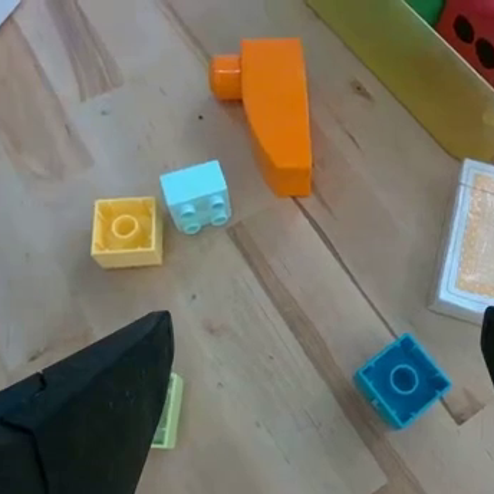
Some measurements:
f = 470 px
Moving left or right — which one takes the gripper away from the pale blue block @ x=197, y=198?
a. left
b. right
b. right
what vertical direction in the picture gets the gripper closer to the orange block @ x=260, y=76, down or up?
a. down
b. up
b. up
right or left: where does the yellow block @ x=127, y=246 have to go to get to the orange block @ x=260, y=76?
a. right
b. left
a. right
The orange block @ x=260, y=76: which way does the green block @ x=171, y=428 have to move to get there, right or left?
a. right
b. left
a. right
As seen in the frame, should the pale blue block @ x=197, y=198 be carried up or down to reach the green block @ x=171, y=428?
a. down
b. up
a. down
With the green block @ x=171, y=428 as the fixed target, is the yellow block @ x=127, y=246 moved down or up in the image?
a. up
b. down
b. down
